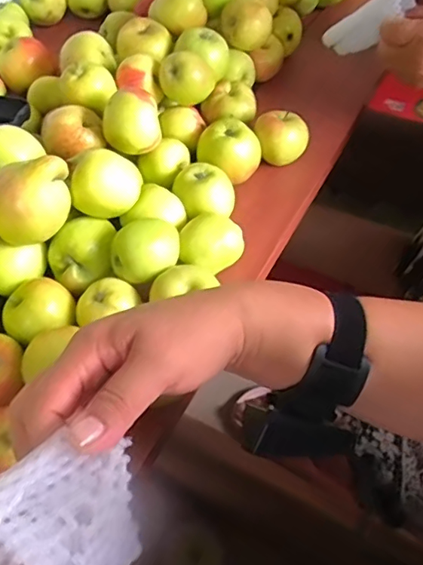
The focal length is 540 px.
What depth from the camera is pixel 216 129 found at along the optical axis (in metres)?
0.573

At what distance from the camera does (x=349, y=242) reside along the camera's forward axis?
806 millimetres

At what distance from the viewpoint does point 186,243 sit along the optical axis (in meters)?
0.499

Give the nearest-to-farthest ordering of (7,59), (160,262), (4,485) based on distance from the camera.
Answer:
(4,485) → (160,262) → (7,59)

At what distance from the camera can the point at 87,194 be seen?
47.9 cm

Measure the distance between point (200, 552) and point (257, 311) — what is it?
532 mm

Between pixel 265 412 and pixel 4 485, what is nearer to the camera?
pixel 4 485

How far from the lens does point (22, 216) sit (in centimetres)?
44.0

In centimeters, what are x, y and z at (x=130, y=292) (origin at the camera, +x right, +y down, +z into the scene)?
(-7.0, 0.8, 47.1)

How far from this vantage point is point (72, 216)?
0.499 meters

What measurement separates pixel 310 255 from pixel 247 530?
16.04 inches

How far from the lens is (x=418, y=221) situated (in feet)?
3.361

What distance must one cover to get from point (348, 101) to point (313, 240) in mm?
225

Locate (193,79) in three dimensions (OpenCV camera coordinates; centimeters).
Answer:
(-1.9, -21.7, 56.9)

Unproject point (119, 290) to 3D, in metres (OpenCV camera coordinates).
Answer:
(-0.079, 0.006, 0.465)

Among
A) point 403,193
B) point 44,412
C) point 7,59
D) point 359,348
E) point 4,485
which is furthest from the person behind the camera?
point 403,193

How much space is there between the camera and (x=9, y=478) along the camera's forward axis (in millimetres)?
238

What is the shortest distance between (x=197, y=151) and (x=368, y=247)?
342mm

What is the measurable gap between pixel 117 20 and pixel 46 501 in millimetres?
620

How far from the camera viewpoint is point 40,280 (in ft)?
1.553

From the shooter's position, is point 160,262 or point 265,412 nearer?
point 265,412

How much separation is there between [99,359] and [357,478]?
334 millimetres

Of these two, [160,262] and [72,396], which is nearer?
[72,396]
